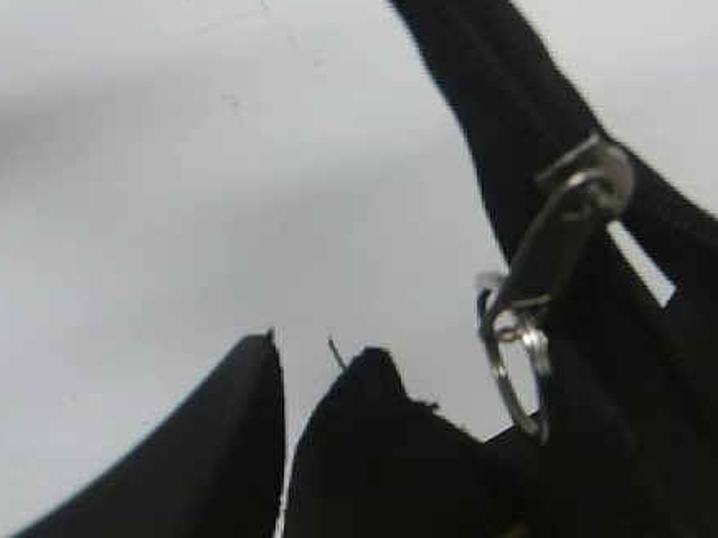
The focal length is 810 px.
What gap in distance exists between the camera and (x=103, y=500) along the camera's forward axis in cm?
8.0

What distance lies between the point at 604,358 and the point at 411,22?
0.048 meters

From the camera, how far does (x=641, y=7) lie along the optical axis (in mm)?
375

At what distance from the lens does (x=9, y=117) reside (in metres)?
0.388

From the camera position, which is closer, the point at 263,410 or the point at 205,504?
the point at 205,504

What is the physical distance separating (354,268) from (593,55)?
15.2 centimetres

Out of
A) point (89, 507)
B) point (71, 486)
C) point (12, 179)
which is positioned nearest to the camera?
point (89, 507)

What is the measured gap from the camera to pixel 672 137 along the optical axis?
1.110ft

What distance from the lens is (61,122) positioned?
15.09 inches

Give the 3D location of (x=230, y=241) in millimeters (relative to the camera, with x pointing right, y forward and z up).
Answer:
(-54, 344, 12)

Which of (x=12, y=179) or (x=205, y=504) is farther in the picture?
(x=12, y=179)

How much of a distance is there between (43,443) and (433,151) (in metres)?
0.191

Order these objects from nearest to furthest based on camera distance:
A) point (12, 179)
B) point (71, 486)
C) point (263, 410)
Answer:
point (263, 410)
point (71, 486)
point (12, 179)

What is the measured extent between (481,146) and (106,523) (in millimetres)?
53

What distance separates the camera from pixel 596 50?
1.202ft

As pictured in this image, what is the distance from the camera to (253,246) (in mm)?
341

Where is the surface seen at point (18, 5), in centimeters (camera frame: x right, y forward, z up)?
(-17.2, 42.3, 13.4)

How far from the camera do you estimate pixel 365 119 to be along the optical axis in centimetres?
36.4

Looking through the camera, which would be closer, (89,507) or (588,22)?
(89,507)

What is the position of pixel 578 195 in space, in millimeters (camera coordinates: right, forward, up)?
(23, 84, 8)

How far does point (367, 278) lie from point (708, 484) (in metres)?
0.252

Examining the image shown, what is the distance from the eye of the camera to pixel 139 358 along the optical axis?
12.78 inches

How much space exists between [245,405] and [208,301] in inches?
9.43
